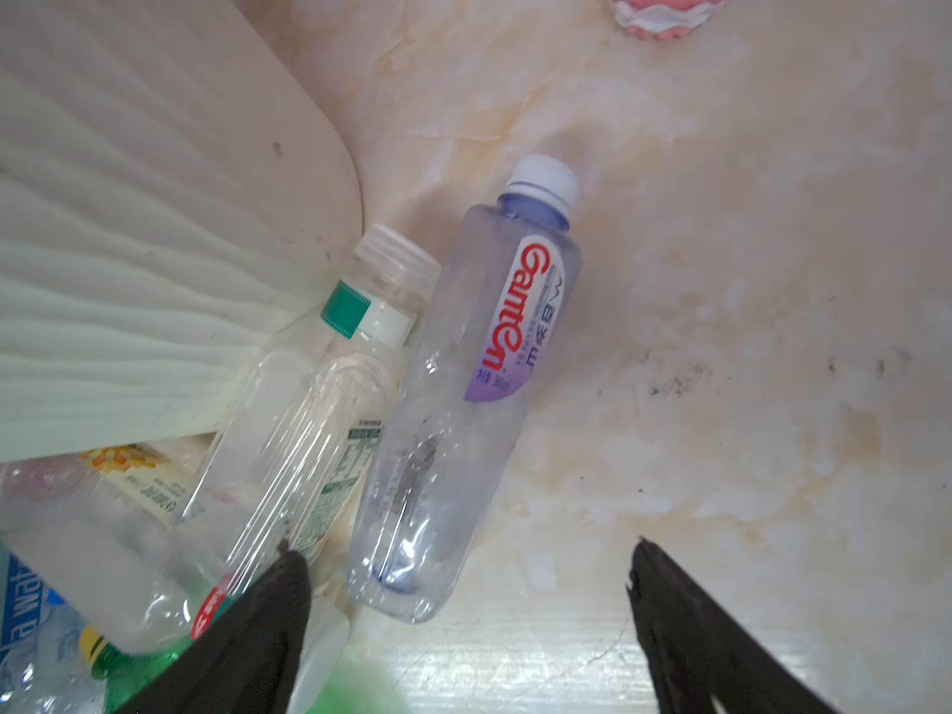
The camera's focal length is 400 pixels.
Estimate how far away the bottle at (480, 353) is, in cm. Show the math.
Real span ~ 18.2 cm
Edges: (384, 611), (553, 159)
Apparent span = sqrt((553 - 384)**2 + (611 - 159)**2) = 483 px
Depth = focal length * real span / apparent span = 400 * 18.2 / 483 = 15.1 cm
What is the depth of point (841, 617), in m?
0.150
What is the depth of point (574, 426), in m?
0.188
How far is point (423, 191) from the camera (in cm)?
23.2
